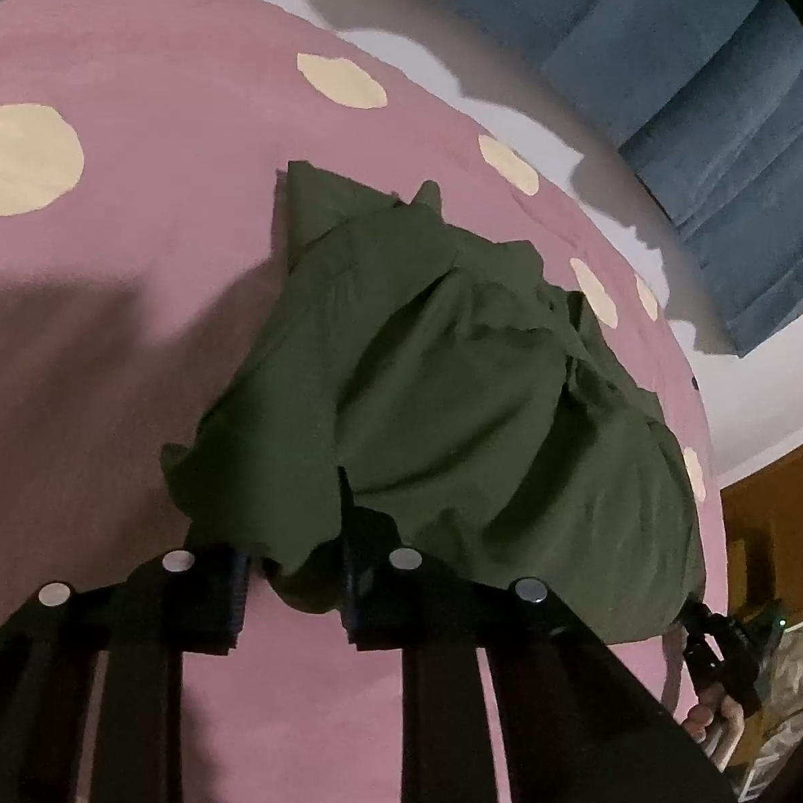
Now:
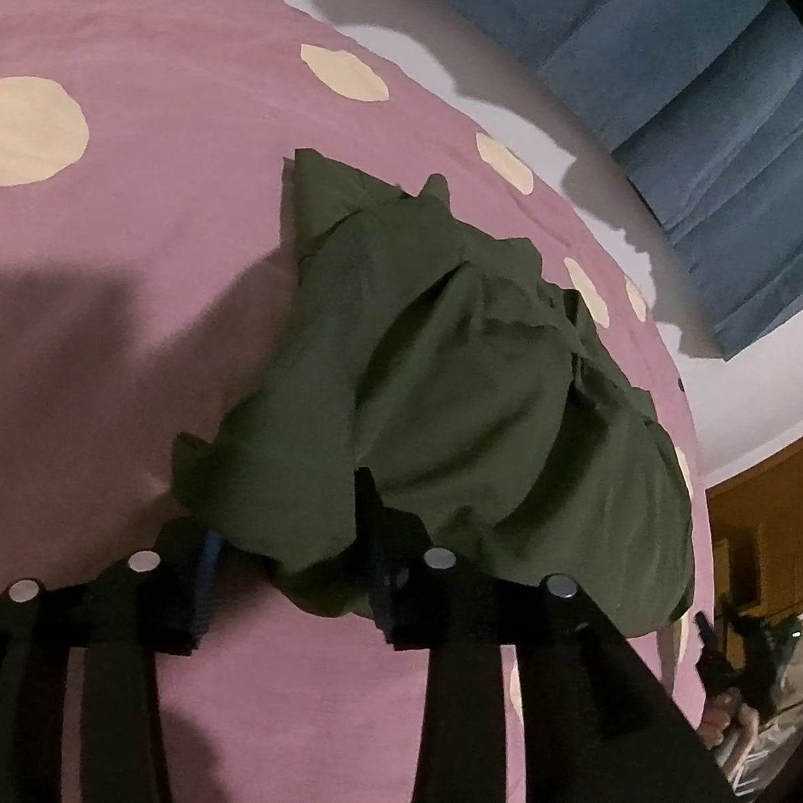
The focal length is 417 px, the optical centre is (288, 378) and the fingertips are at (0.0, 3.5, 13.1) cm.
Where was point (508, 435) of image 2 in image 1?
[497, 438]
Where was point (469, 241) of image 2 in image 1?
[462, 246]
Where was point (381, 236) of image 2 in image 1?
[371, 244]
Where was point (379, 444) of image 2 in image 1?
[364, 446]
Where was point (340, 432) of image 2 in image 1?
[320, 436]
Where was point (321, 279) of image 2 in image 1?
[301, 288]
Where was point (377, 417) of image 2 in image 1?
[361, 420]
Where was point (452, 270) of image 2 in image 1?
[442, 276]
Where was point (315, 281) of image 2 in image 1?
[295, 291]
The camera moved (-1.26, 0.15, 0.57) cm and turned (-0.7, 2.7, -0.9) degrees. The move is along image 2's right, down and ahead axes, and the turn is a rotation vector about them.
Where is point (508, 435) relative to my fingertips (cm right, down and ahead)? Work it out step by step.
Same point in image 1: (497, 438)
Lens distortion: too large to triangulate
Estimated depth ≈ 15.4 cm
Right of the camera ≈ 9.1 cm
Down from the camera ≈ 2.4 cm
From the fingertips = (right, down, depth) − fingertips = (9.1, 2.4, 15.4) − (0.0, 3.5, 13.1) = (9.1, -1.1, 2.3) cm
Would closing now pinch that exact spot? no
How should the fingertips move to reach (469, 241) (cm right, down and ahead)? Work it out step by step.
Same point in image 1: (462, 246)
Lens distortion: too large to triangulate
Estimated depth ≈ 24.7 cm
Right of the camera ≈ 12.0 cm
Down from the camera ≈ -9.1 cm
From the fingertips = (right, down, depth) − fingertips = (12.0, -9.1, 24.7) − (0.0, 3.5, 13.1) = (12.0, -12.6, 11.6) cm
Would closing now pinch that exact spot? no
